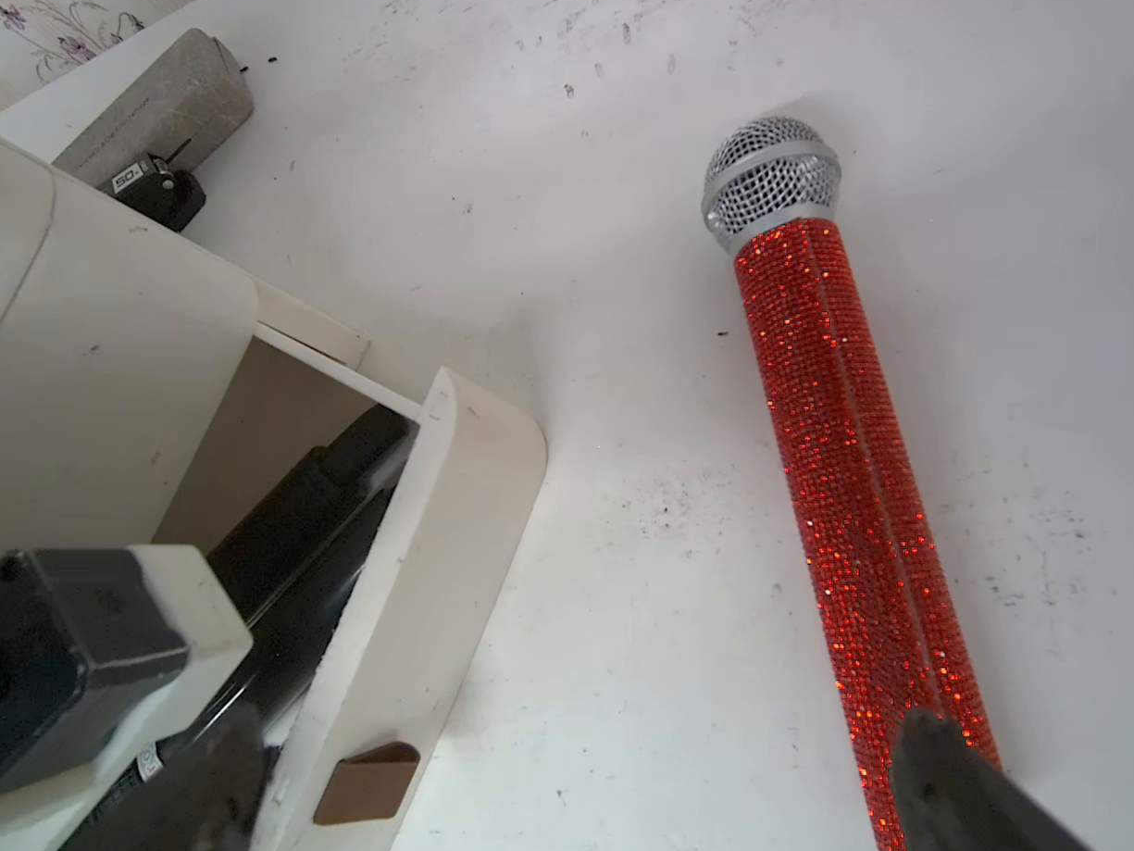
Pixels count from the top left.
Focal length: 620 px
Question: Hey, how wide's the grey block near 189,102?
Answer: The grey block near 189,102: about 6.6 cm.

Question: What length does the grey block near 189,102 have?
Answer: Approximately 10.5 cm.

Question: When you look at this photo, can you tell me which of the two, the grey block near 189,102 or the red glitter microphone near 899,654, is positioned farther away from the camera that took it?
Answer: the grey block

